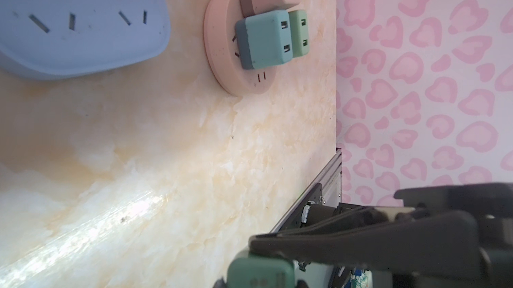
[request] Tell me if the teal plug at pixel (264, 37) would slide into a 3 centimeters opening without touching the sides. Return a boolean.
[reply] false
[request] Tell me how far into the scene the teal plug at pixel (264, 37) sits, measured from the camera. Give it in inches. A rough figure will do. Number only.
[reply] 8
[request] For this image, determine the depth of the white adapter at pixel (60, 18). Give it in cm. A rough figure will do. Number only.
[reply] 11
